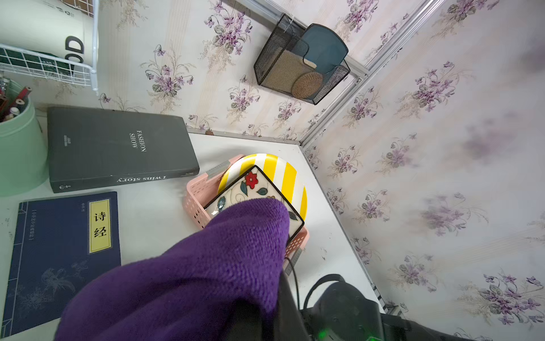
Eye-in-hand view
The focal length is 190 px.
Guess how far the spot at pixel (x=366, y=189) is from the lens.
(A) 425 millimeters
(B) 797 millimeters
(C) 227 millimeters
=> B
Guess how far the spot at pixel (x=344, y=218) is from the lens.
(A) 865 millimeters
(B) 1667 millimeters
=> A
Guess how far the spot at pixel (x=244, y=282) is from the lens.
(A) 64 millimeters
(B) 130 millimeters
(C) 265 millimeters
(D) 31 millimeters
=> A
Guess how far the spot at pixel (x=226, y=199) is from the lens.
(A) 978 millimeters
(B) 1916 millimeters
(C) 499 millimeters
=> C
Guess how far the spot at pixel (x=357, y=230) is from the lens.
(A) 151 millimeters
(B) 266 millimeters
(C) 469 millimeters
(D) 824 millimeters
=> D
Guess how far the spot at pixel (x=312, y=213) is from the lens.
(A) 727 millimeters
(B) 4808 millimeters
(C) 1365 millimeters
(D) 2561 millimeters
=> A
